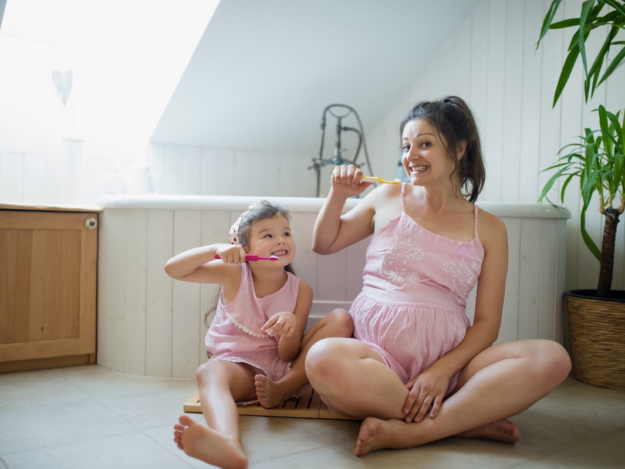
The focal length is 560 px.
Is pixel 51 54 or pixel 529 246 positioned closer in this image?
pixel 529 246

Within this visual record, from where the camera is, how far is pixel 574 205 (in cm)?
210

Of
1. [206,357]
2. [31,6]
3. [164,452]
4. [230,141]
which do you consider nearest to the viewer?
[164,452]

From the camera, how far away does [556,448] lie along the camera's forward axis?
1204mm

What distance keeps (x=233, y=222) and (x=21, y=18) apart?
59.9 inches

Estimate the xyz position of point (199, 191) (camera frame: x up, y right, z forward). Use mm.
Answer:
(228, -591, 2932)

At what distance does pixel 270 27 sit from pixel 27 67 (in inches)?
43.0

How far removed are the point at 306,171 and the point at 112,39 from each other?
1.21 m

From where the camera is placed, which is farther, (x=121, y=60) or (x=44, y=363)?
(x=121, y=60)

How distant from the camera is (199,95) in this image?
2.57 m

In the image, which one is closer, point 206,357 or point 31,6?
point 206,357

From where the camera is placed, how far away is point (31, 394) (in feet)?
4.95

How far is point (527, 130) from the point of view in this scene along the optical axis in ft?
7.63

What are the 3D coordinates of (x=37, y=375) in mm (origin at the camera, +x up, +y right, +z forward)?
(-433, -843, 1704)

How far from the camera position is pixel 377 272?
1.42 m

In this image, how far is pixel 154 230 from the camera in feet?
5.58

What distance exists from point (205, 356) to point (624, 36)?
176 cm

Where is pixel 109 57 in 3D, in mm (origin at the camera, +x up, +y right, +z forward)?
(842, -965, 2650)

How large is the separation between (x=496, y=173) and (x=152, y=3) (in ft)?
5.54

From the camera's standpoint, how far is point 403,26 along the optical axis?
252 centimetres

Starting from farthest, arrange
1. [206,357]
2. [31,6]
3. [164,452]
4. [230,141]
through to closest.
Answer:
[230,141]
[31,6]
[206,357]
[164,452]

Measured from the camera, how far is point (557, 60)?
86.9 inches

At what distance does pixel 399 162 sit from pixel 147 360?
153 cm
